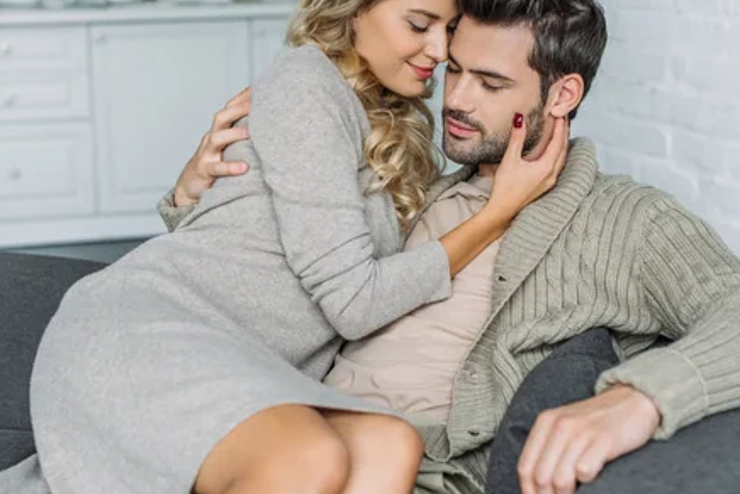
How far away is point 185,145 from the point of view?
5.21 metres

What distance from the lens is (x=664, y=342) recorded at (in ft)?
6.76

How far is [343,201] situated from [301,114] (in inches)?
5.9

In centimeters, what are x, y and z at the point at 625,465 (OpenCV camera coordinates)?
(28, 24, 151)

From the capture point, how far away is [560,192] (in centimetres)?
206

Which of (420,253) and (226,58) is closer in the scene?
(420,253)

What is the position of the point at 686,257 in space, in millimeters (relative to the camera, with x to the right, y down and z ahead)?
(444, 14, 1911)

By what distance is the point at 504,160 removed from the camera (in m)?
2.06

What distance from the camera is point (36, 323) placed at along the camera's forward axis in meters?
2.37

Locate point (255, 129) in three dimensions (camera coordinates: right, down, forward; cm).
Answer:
(-17, -17, 197)

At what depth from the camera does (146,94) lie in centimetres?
512

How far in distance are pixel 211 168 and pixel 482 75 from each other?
448mm

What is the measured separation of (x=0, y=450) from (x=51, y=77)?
3.02 meters

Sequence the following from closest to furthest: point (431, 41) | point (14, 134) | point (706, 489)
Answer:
point (706, 489)
point (431, 41)
point (14, 134)

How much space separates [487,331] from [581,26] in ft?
1.61

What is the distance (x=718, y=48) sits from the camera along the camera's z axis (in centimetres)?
272

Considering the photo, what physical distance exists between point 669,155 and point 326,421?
1512 mm

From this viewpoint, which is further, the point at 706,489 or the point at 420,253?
the point at 420,253

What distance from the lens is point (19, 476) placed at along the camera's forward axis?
1885mm

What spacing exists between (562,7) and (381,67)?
297 mm

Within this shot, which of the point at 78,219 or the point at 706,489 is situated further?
the point at 78,219

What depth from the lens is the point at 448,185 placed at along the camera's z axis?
2.23m

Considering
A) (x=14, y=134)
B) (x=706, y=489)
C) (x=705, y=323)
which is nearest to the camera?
(x=706, y=489)
